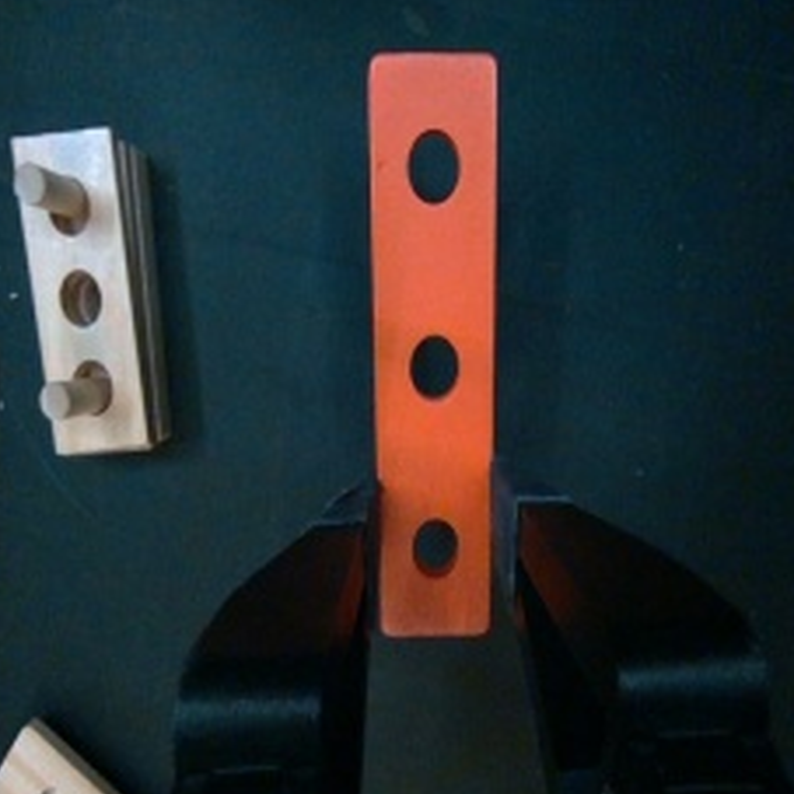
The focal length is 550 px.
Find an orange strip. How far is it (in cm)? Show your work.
Position in the image: (435, 264)
Edge pixels: (376, 346), (491, 346)
Size in the image = 491 - 376 = 115 px
Actual size ≈ 2.7 cm
Distance = focal length · actual size / size in the image = 550 · 2.7 / 115 = 12.9 cm
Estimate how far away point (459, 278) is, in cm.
12.5
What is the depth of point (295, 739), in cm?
7.0
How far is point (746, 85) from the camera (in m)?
0.159
